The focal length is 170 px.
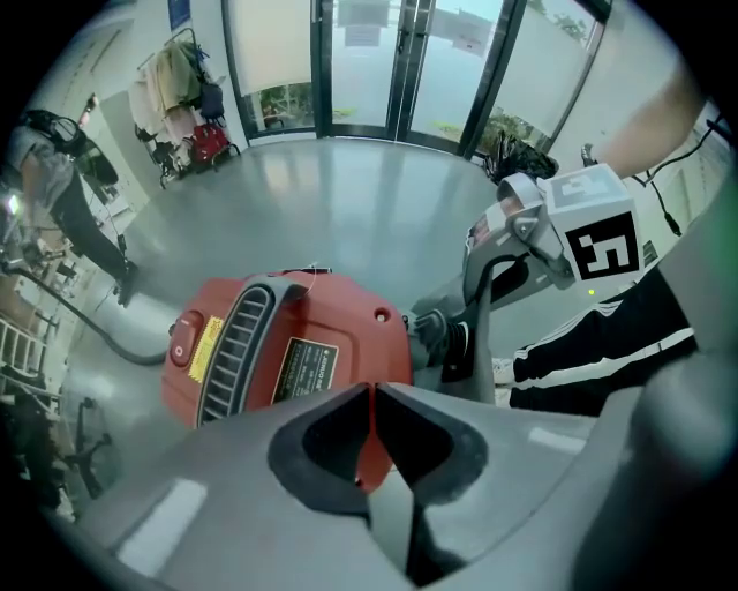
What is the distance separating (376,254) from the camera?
71.3cm

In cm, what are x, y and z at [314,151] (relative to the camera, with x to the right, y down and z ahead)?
(-49.5, -128.4, 123.8)

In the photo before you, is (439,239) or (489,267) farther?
(439,239)

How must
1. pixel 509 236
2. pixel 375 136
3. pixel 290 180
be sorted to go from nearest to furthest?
pixel 509 236, pixel 290 180, pixel 375 136

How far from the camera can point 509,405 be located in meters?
0.378

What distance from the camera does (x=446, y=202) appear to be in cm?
93.3

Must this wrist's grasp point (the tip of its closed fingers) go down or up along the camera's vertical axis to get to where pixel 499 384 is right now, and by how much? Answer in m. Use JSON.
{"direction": "down", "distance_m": 0.229}

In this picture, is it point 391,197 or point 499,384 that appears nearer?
point 499,384

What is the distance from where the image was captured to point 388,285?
2.129 feet

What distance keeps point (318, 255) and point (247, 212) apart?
590 mm

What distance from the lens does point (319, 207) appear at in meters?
0.844

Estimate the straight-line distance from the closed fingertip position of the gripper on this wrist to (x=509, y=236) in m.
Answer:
0.173

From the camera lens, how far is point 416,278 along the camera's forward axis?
2.193 feet

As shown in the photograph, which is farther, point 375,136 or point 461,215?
point 375,136

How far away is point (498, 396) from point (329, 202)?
3.642 ft

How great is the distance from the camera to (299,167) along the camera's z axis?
107.3 cm

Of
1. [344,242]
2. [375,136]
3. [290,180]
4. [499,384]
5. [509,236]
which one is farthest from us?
[375,136]

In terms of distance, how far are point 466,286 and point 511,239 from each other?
0.235ft

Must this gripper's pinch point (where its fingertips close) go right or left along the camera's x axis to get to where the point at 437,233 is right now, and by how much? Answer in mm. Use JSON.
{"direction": "right", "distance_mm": 322}

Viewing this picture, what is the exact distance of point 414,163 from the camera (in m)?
1.179

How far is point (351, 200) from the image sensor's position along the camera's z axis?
2.889ft

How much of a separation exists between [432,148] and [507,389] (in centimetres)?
205.4

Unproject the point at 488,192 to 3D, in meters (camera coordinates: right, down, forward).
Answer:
(0.910, -0.808, 1.073)

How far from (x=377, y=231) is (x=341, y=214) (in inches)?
8.52

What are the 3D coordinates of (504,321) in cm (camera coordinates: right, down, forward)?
(50.4, 9.3, 55.7)

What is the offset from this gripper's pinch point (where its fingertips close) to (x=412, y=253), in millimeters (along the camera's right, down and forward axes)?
(173, -241, 616)

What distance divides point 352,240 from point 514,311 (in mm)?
744
